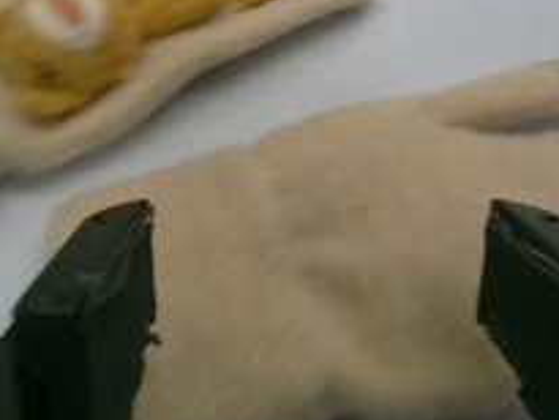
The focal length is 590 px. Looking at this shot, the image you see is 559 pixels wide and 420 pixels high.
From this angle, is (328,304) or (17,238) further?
(17,238)

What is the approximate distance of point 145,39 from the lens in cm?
17.4

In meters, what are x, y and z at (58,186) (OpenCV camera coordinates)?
(-0.062, -0.006, 0.165)

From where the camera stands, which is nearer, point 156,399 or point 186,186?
point 156,399

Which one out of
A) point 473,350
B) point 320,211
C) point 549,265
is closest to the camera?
point 549,265

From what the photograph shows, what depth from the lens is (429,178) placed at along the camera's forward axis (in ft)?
0.458

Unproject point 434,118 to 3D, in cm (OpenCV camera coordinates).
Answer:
(4.3, -2.5, 16.4)

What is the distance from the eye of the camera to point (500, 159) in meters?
0.145

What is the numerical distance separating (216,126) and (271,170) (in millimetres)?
37

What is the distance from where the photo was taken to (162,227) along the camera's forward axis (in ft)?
0.433

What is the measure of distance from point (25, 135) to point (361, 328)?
0.099m

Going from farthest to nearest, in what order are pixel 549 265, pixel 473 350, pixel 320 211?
pixel 320 211
pixel 473 350
pixel 549 265

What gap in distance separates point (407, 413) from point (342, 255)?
1.43 inches

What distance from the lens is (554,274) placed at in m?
0.077

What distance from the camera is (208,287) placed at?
128 mm

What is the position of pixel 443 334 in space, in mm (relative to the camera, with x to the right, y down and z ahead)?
(32, 25, 118)

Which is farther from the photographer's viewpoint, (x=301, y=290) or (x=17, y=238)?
(x=17, y=238)

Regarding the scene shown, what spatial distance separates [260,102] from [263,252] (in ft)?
0.204

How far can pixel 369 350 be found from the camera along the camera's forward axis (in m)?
0.128

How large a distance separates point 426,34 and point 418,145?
69 mm

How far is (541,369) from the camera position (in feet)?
0.265

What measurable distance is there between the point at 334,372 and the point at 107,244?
63 mm

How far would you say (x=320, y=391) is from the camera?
125 millimetres
